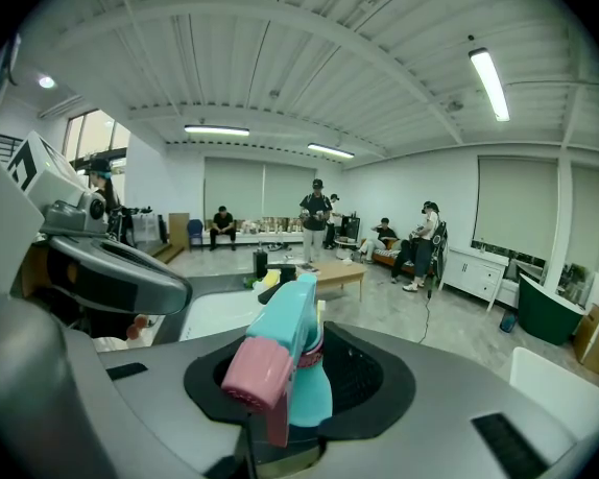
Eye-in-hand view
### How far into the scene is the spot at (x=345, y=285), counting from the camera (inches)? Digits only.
91.5

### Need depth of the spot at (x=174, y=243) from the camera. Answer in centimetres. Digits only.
355.9

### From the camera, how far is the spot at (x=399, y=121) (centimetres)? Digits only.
215.4

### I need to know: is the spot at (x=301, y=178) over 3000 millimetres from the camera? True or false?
True.

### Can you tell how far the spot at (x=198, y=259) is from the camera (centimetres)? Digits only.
308.2

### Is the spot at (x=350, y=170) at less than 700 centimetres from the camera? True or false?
True.

